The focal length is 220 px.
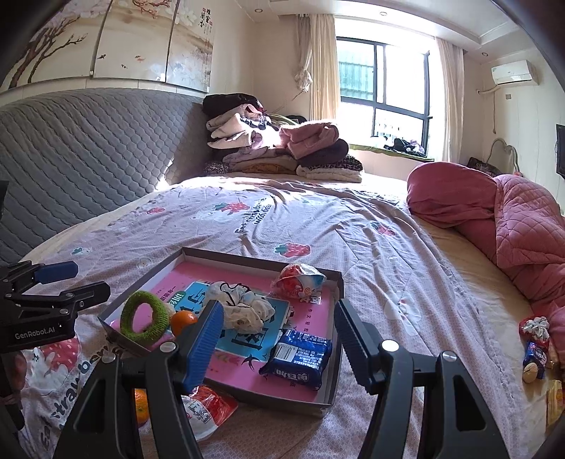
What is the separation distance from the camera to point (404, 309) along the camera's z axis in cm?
28.7

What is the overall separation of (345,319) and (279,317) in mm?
196

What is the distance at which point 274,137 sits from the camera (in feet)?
4.23

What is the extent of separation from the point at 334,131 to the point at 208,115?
89.3cm

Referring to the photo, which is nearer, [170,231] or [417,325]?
[417,325]

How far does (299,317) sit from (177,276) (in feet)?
0.73

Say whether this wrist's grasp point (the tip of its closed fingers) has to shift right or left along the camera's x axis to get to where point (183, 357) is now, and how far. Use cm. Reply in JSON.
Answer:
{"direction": "left", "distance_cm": 3.8}

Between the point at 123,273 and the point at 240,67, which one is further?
the point at 240,67

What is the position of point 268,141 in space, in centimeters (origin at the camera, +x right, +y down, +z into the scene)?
(-7.5, -66.3, 125.0)

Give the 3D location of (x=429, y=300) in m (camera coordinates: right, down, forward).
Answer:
(0.256, 0.091, 0.299)

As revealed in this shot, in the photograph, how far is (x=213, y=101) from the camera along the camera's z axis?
1.20 m

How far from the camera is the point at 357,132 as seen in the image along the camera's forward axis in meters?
2.80

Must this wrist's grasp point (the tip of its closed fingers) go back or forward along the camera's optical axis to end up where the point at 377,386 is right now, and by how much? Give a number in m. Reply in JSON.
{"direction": "back", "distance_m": 0.070}

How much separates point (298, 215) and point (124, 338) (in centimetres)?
52.1

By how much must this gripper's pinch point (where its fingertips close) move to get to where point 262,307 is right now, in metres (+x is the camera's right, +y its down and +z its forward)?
(-0.020, 0.027, 0.094)

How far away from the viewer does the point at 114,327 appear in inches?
8.59

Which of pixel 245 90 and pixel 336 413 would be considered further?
pixel 245 90

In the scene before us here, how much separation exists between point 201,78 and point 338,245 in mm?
1839

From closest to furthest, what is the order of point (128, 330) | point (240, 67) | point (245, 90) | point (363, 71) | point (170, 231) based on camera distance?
point (128, 330) < point (170, 231) < point (240, 67) < point (245, 90) < point (363, 71)

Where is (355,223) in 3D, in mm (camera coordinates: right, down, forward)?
(205, -64, 565)

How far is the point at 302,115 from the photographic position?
2329 millimetres

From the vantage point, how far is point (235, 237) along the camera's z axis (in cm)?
49.4

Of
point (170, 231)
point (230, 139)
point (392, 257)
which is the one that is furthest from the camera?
point (230, 139)

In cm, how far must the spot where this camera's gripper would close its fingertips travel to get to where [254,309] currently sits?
9.7

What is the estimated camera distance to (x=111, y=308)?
22.8 centimetres

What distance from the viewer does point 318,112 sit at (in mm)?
2185

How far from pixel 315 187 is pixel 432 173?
470 millimetres
